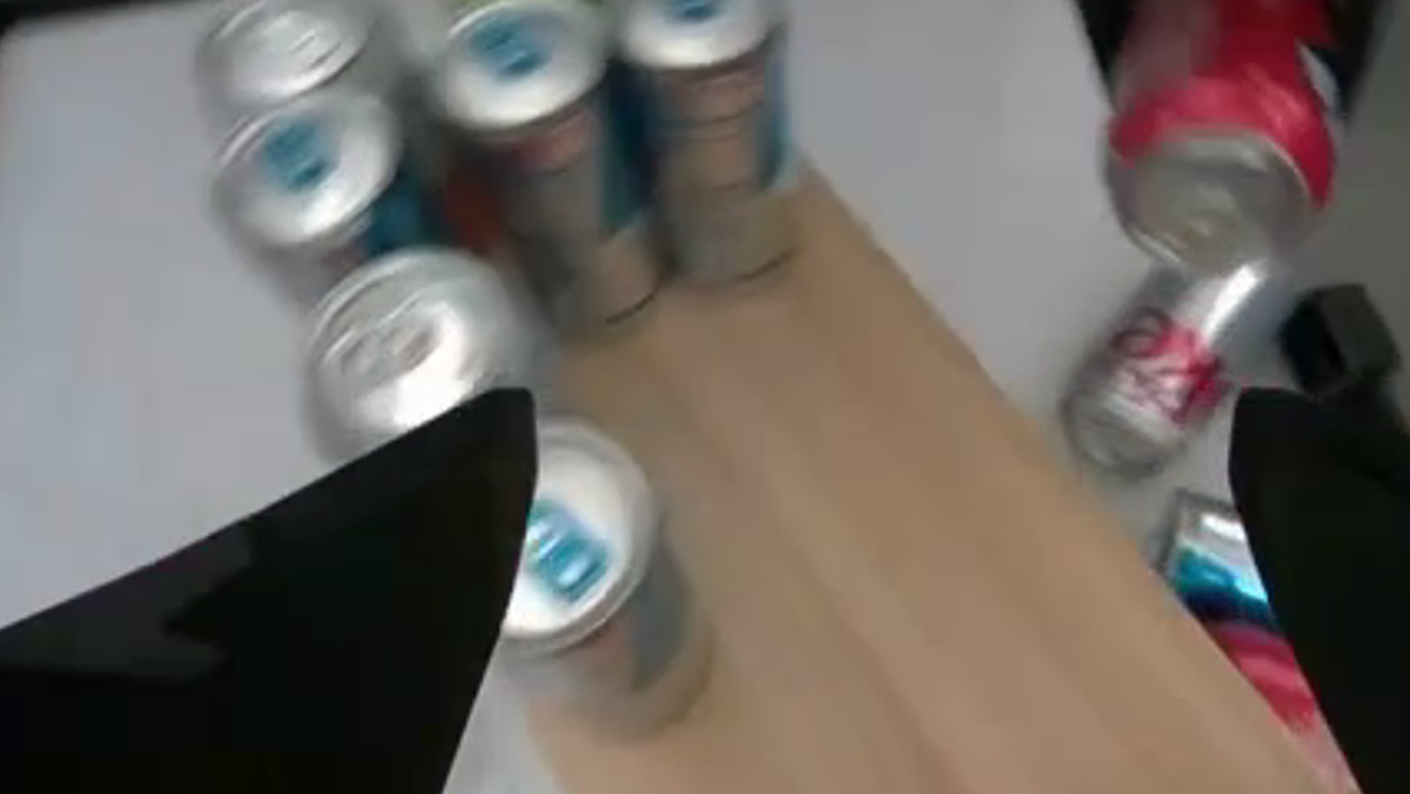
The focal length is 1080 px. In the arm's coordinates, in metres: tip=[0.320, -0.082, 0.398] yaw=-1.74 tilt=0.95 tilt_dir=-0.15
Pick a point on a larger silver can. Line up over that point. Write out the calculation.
Larger silver can: pixel (422, 335)
Going straight down, the gripper lands at: (839, 790)
Gap right in the image ≈ -0.105 m
Gap up in the image ≈ 0.090 m
Image right, in the arm's axes = (cos(yaw), sin(yaw)) = (cos(-1.74), sin(-1.74)) = (-0.168, -0.986)
Image up, in the arm's axes = (-sin(yaw), cos(yaw)) = (0.986, -0.168)
Move = gap right * image right + gap up * image up = -0.105 * (-0.168, -0.986) + 0.090 * (0.986, -0.168) = (0.106, 0.088) m
New position = tip + move = (0.320, -0.082) + (0.106, 0.088) = (0.426, 0.006) m
Distance to move = sqrt(0.106^2 + 0.088^2) = 0.138 m
Lined up to begin with (within 0.02 m)? 0.138 >= 0.02, so no
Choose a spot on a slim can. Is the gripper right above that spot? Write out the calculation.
Slim can: pixel (524, 64)
Going straight down, the gripper lands at: (839, 790)
Gap right in the image ≈ -0.086 m
Gap up in the image ≈ 0.169 m
Image right, in the arm's axes = (cos(yaw), sin(yaw)) = (cos(-1.74), sin(-1.74)) = (-0.168, -0.986)
Image up, in the arm's axes = (-sin(yaw), cos(yaw)) = (0.986, -0.168)
Move = gap right * image right + gap up * image up = -0.086 * (-0.168, -0.986) + 0.169 * (0.986, -0.168) = (0.181, 0.056) m
New position = tip + move = (0.320, -0.082) + (0.181, 0.056) = (0.501, -0.026) m
Distance to move = sqrt(0.181^2 + 0.056^2) = 0.189 m
Lined up (within 0.02 m)? 0.189 >= 0.02, so no
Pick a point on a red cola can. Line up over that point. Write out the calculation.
Red cola can: pixel (1222, 84)
Going straight down, the gripper lands at: (839, 790)
Gap right in the image ≈ 0.112 m
Gap up in the image ≈ 0.160 m
Image right, in the arm's axes = (cos(yaw), sin(yaw)) = (cos(-1.74), sin(-1.74)) = (-0.168, -0.986)
Image up, in the arm's axes = (-sin(yaw), cos(yaw)) = (0.986, -0.168)
Move = gap right * image right + gap up * image up = 0.112 * (-0.168, -0.986) + 0.160 * (0.986, -0.168) = (0.139, -0.137) m
New position = tip + move = (0.320, -0.082) + (0.139, -0.137) = (0.459, -0.219) m
Distance to move = sqrt(0.139^2 + (-0.137)^2) = 0.195 m
Lined up to begin with (within 0.02 m)? 0.195 >= 0.02, so no
